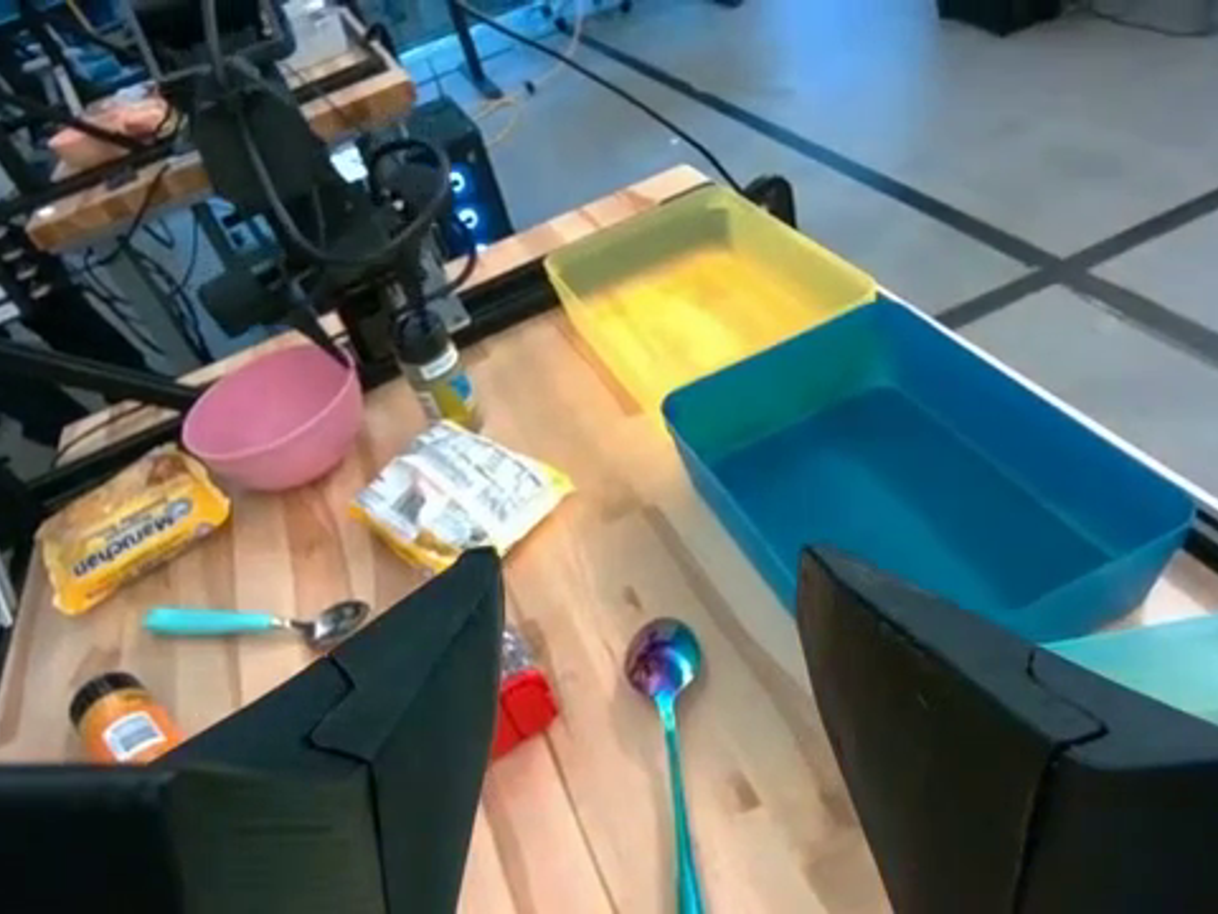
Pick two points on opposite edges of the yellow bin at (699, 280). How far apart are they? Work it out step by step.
Physical size: about 20.0 cm
Edges: (587, 341), (797, 233)
Apparent size = sqrt((797 - 587)^2 + (341 - 233)^2) = 236 px
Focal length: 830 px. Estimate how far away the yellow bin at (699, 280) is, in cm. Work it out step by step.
Depth = focal length * physical size / apparent size = 830 * 20.0 / 236 = 70.3 cm
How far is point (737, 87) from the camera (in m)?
3.398
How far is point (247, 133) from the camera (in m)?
0.439
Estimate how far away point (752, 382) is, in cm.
57.3
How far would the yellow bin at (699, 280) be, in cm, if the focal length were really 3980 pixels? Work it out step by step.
Depth = focal length * physical size / apparent size = 3980 * 20.0 / 236 = 337.3 cm
